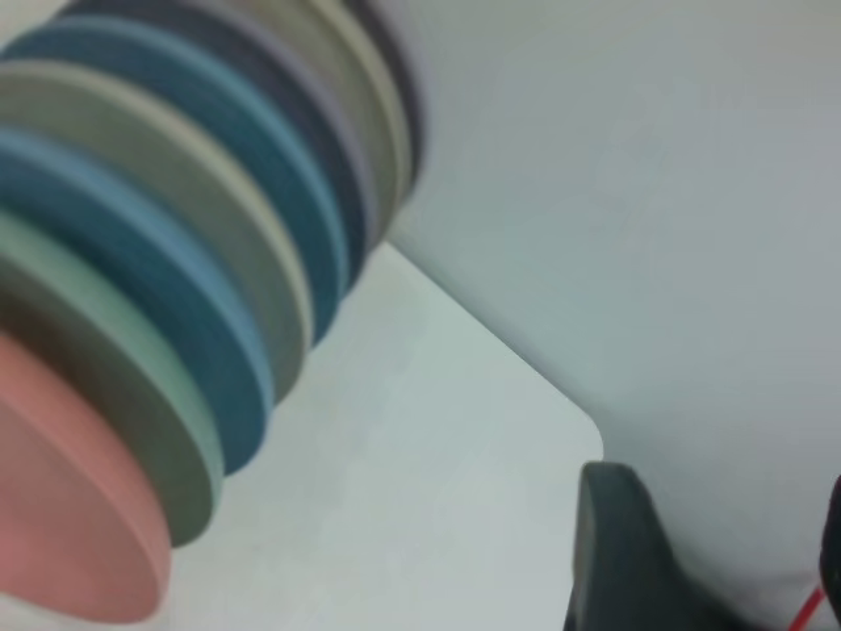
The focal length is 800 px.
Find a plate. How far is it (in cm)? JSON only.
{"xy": [76, 105], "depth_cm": 29.9}
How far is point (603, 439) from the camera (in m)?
0.704
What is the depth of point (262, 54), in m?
0.346
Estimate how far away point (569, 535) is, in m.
0.645
